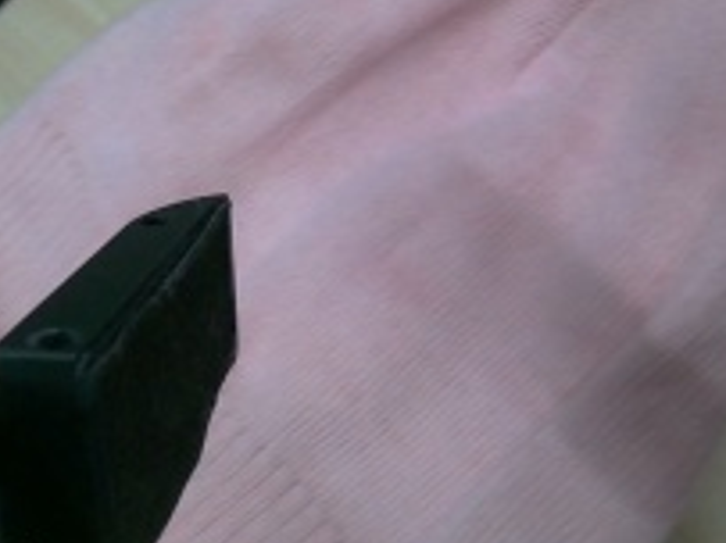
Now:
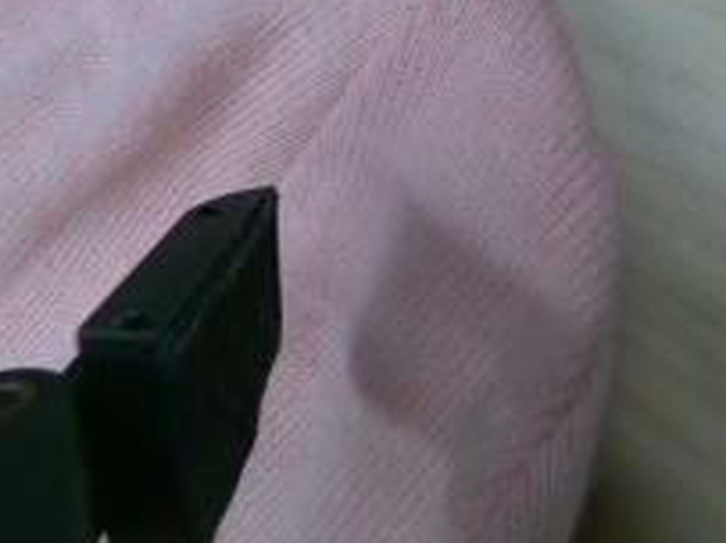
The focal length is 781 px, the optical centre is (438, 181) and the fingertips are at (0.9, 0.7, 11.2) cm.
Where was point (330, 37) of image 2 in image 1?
out of view
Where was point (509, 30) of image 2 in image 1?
out of view
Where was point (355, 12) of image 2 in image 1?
out of view
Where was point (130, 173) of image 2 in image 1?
[439, 27]
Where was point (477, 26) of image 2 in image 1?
out of view
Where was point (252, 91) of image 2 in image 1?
out of view
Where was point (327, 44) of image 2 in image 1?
out of view
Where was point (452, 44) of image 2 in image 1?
out of view
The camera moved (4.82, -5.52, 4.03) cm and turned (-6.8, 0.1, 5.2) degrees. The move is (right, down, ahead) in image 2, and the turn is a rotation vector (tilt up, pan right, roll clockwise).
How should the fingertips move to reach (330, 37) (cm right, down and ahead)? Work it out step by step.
Match in image 1: out of view, so can't triangulate
Depth ≈ 13.9 cm
Right of the camera = (x - centre x) × depth / focal length = (330 - 438) × 13.9 / 781 = -1.9 cm
Down from the camera = (y - centre y) × depth / focal length = (37 - 181) × 13.9 / 781 = -2.6 cm
Offset = (right, down, depth) - fingertips = (-1.9, -2.6, 13.9) - (0.9, 0.7, 11.2) = (-2.8, -3.3, 2.7) cm
Between the fingers? no
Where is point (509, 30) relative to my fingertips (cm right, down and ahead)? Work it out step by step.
Match in image 1: out of view, so can't triangulate
Depth ≈ 13.0 cm
Right of the camera = (x - centre x) × depth / focal length = (509 - 438) × 13.0 / 781 = 1.2 cm
Down from the camera = (y - centre y) × depth / focal length = (30 - 181) × 13.0 / 781 = -2.5 cm
Offset = (right, down, depth) - fingertips = (1.2, -2.5, 13.0) - (0.9, 0.7, 11.2) = (0.3, -3.2, 1.8) cm
Between the fingers? no
